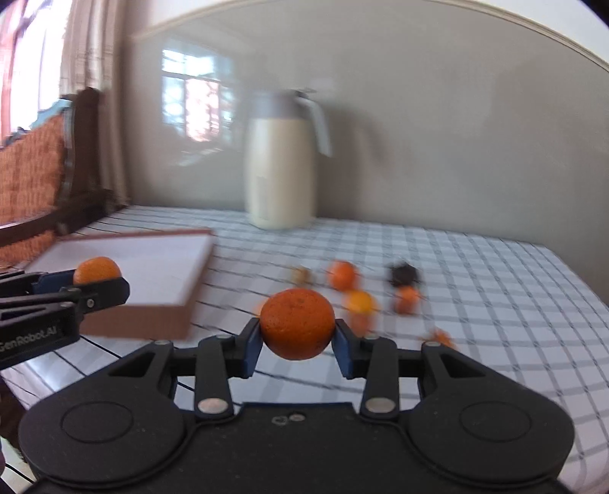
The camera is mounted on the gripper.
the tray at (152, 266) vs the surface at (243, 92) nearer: The tray at (152, 266)
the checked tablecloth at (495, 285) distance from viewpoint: 36.8 centimeters
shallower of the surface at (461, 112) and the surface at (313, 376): The surface at (313, 376)
